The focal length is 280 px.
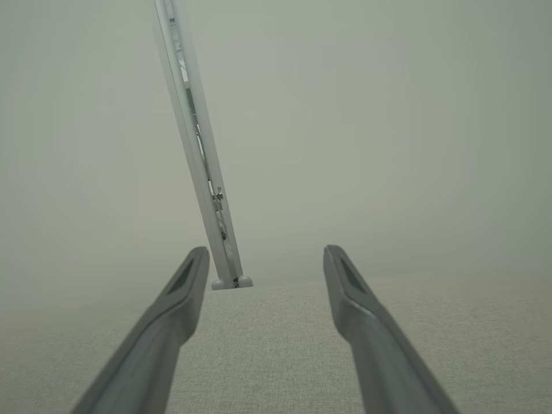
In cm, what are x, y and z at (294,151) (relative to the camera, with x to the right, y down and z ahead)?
(4.1, -12.7, 67.5)

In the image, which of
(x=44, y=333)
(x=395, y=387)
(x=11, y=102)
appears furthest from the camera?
(x=11, y=102)

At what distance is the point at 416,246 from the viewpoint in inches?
27.81

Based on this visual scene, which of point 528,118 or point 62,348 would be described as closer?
point 62,348

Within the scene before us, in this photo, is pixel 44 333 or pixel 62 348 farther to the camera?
pixel 44 333

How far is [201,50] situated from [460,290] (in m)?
0.667

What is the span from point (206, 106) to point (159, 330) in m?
0.669

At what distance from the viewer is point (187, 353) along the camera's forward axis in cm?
32.8

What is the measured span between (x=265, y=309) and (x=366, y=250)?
40.0 centimetres

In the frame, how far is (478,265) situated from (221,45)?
30.82 inches

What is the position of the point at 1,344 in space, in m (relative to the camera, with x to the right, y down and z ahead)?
(-0.446, 0.222, 0.408)

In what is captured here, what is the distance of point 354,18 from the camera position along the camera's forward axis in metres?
0.592

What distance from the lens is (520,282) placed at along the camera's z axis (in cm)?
40.4

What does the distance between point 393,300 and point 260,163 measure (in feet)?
1.410

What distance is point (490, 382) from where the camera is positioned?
0.811 feet

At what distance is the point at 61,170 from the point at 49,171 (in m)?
0.039

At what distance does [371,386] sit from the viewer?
64 millimetres

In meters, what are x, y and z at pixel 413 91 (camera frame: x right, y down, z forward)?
(0.283, -0.237, 0.616)

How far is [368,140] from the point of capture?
0.652 m

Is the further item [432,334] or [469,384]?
[432,334]

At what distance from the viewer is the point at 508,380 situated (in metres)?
0.247

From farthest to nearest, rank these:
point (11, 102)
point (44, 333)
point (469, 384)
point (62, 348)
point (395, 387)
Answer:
point (11, 102)
point (44, 333)
point (62, 348)
point (469, 384)
point (395, 387)

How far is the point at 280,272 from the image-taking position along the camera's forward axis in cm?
77.1
